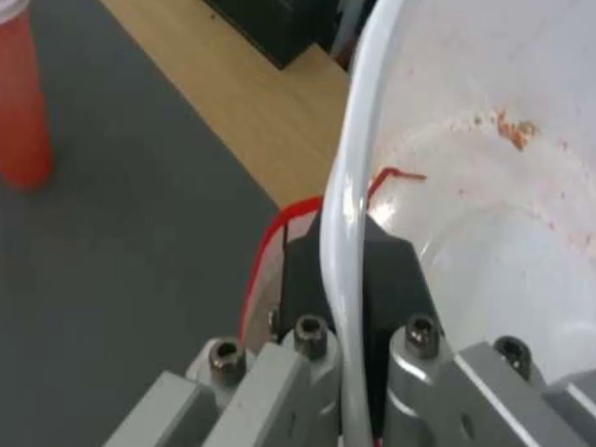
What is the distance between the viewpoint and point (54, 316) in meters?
0.42

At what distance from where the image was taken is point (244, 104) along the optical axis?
62.9 cm

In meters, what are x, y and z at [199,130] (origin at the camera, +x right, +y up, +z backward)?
(-0.139, 0.100, -0.582)

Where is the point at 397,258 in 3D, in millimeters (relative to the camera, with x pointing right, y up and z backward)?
(28, -7, -116)

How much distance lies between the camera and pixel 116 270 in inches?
18.00

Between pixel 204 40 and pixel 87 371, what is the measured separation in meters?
0.43

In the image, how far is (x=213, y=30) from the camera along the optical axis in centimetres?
68.7

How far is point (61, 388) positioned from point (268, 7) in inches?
19.09

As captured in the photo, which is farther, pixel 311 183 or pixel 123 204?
pixel 311 183

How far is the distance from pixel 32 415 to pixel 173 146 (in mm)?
288

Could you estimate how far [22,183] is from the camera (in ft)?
1.53

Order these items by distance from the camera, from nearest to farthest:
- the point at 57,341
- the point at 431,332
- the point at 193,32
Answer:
the point at 431,332 < the point at 57,341 < the point at 193,32

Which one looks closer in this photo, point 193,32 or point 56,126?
point 56,126

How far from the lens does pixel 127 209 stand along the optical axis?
49.6cm

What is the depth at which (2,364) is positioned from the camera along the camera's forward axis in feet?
1.27

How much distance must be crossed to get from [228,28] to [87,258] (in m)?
0.39

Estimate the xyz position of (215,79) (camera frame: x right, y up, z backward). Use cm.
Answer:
(-12.8, 16.8, -63.7)

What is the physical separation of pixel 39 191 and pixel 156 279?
0.16m

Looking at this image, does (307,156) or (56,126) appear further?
(307,156)

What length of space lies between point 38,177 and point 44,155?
23 mm

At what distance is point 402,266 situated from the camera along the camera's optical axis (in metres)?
0.11

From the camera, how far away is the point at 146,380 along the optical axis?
0.41m

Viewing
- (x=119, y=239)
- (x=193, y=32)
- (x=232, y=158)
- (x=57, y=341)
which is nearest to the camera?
(x=57, y=341)
